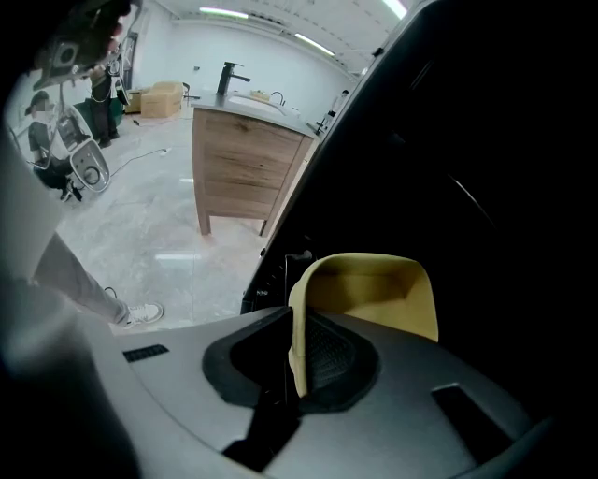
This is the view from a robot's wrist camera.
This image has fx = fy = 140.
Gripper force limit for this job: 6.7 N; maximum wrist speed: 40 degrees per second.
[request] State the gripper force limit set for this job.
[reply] 6.7 N
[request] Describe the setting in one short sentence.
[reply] It is a bright indoor room with a shiny, light-coloured tiled floor and white walls.
[request] If I'm looking through this camera, how far away is the spot at (190, 200) (centimetres)? Answer in JSON.
[reply] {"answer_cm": 96.6}
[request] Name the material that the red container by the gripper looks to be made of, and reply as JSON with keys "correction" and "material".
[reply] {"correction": "the container is yellow, not red", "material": "plastic"}
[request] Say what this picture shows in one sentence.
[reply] A wide-angle view past a grey gripper with black fingers at a yellow container, with a wooden sink unit with a black tap and some people in a bright room beyond.
[request] What's the depth to the spot at (218, 181) (centimetres)? Answer in JSON.
[reply] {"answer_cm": 58.2}
[request] Tell me the distance between the camera and the spot at (167, 241). (Unit: centimetres) Answer in JSON.
[reply] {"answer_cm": 72.1}
[request] Estimate the distance from the camera to the wooden cabinet at (245, 169). (Unit: centimetres) Answer in JSON.
[reply] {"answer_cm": 57.7}
